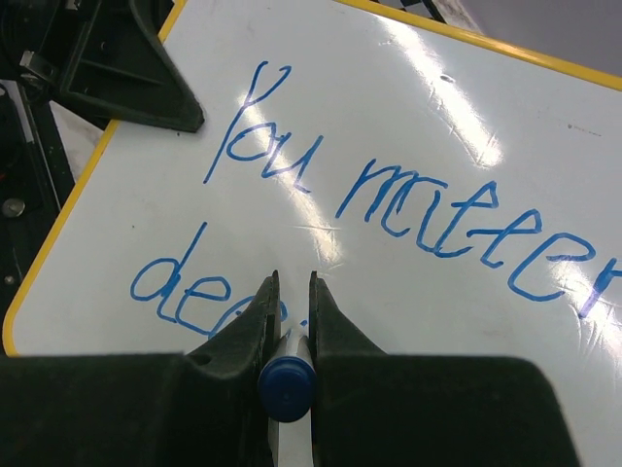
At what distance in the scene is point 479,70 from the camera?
196 millimetres

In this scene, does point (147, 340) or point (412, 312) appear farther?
point (147, 340)

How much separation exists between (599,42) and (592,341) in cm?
51.8

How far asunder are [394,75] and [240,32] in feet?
0.32

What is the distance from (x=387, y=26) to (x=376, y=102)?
0.04 metres

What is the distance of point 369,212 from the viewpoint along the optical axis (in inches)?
7.78

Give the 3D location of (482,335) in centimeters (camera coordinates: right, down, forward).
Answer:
(7.9, 4.7, 17.8)

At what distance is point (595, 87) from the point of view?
0.601 ft

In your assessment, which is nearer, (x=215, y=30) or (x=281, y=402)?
(x=281, y=402)

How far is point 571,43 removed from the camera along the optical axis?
0.53m

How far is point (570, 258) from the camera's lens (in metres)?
0.17

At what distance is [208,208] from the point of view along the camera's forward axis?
8.46 inches

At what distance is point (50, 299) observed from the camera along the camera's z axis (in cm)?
22.4

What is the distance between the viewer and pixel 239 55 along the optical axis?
22.5 centimetres

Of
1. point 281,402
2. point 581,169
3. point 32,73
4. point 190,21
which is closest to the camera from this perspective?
point 281,402

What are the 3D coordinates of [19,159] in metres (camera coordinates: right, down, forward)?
(-0.421, -0.110, 0.540)

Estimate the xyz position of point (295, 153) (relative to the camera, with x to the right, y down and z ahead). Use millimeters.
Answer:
(-10, -45, 210)

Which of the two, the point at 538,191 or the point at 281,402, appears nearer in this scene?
the point at 281,402

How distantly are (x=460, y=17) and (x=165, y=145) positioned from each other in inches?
25.99

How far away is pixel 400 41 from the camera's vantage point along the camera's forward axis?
0.677ft

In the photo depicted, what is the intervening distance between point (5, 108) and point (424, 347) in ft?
2.20

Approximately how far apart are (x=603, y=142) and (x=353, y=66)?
0.425ft

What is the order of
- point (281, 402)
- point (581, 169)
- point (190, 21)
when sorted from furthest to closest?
point (190, 21) → point (581, 169) → point (281, 402)
